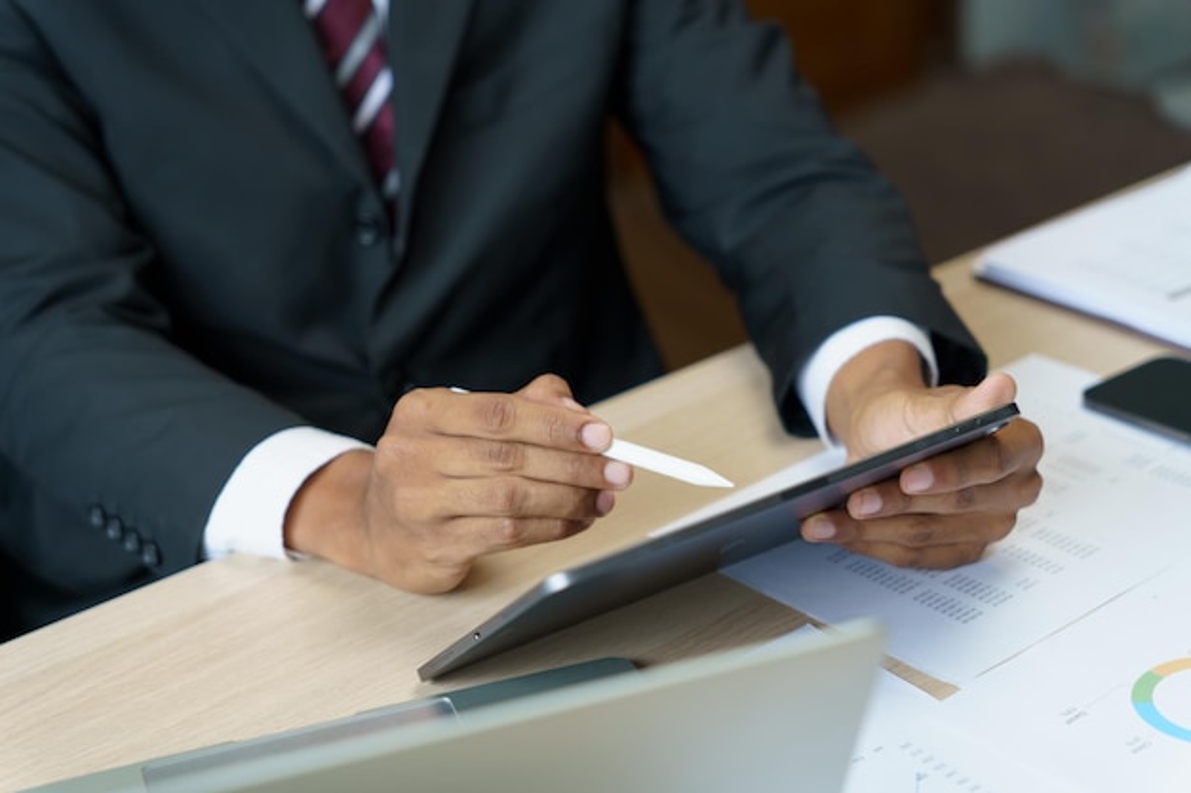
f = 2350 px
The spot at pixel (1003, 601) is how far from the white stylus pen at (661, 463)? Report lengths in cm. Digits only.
14.5
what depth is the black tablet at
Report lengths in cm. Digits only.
81.9
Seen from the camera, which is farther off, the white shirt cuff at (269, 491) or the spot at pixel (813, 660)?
white shirt cuff at (269, 491)
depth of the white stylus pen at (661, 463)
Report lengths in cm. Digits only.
83.4
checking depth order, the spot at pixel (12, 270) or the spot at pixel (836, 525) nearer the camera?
spot at pixel (836, 525)
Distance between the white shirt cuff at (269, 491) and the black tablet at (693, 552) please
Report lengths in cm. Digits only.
20.8
